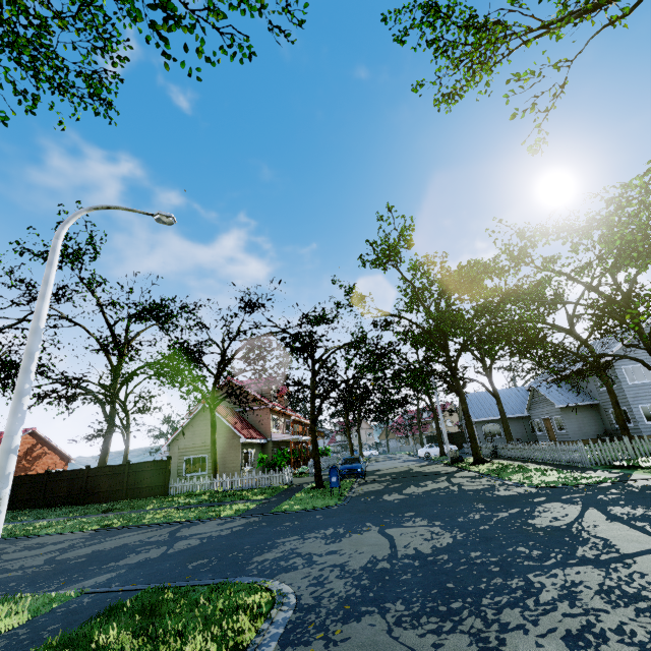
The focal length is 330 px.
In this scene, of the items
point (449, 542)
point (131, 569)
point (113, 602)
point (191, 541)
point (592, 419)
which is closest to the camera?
point (113, 602)

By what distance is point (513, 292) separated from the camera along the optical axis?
17.9 meters

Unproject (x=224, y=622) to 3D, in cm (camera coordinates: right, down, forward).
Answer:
(-130, 382, 419)

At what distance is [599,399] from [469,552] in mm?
30275

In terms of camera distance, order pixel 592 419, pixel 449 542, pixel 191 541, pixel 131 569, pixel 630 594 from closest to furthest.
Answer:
pixel 630 594 < pixel 449 542 < pixel 131 569 < pixel 191 541 < pixel 592 419

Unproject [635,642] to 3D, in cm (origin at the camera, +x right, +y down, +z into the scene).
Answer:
(300, 306, 315)

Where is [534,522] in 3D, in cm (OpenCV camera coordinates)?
(482, 454, 751)

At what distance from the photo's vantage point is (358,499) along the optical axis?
13.4 metres

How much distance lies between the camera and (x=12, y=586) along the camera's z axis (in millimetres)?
7043

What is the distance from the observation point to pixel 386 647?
349cm

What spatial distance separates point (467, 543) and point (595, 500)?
5.12 meters

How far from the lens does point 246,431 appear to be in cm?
2686

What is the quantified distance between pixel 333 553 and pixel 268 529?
3764 millimetres

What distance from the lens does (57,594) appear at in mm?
6008

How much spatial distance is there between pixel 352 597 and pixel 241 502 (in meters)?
12.6

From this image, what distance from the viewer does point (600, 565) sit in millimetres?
4910

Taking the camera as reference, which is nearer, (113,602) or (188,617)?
(188,617)

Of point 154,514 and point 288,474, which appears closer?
point 154,514

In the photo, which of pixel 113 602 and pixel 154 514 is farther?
pixel 154 514

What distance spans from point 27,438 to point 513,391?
53395mm

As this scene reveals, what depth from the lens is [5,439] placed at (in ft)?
19.4

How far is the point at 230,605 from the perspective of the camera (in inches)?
188

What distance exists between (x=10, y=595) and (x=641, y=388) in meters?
35.7
